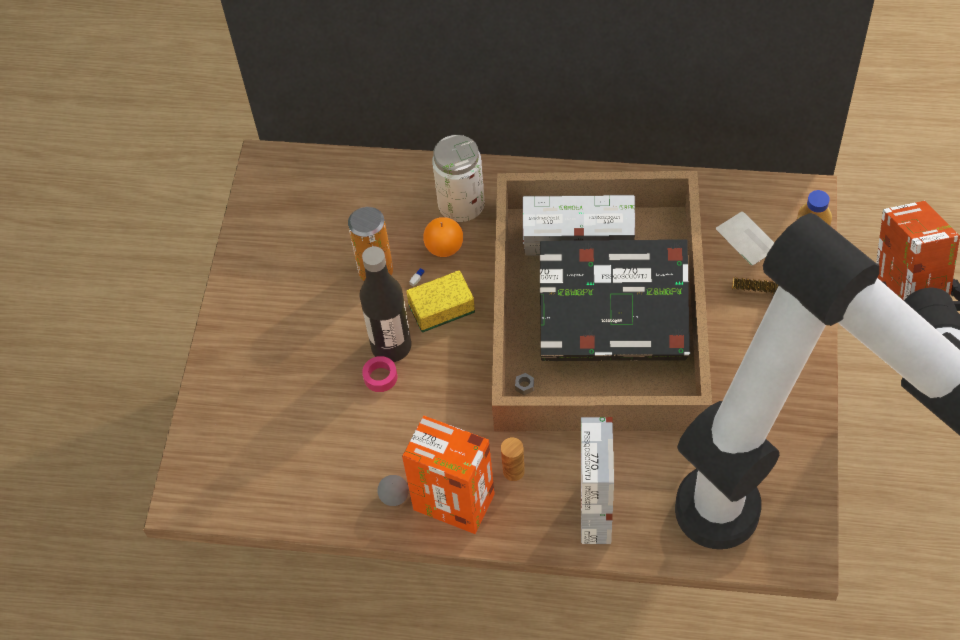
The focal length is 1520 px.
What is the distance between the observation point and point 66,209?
3355mm

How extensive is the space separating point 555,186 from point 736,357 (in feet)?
1.237

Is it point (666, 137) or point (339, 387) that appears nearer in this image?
point (339, 387)

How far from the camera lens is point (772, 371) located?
5.758ft

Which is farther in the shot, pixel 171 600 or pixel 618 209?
pixel 171 600

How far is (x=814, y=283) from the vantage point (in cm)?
164.4

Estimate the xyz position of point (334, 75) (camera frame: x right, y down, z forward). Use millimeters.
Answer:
(-232, -390, 2418)

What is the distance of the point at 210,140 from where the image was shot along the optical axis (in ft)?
11.279

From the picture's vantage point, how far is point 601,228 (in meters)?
2.190

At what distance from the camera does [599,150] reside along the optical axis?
8.197 ft

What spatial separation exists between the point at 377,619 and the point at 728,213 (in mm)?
1039

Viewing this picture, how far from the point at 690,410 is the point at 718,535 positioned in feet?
0.587

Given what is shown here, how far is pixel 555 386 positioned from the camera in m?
2.169

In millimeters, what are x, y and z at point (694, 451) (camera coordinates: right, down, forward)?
(267, 164, 1885)

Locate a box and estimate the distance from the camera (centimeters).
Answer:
(449, 474), 192.5 centimeters

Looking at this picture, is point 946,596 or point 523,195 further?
point 946,596

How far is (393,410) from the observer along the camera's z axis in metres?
2.166

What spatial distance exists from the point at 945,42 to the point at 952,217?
49.7 centimetres

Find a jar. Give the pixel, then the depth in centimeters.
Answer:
(458, 178), 223.8 centimeters
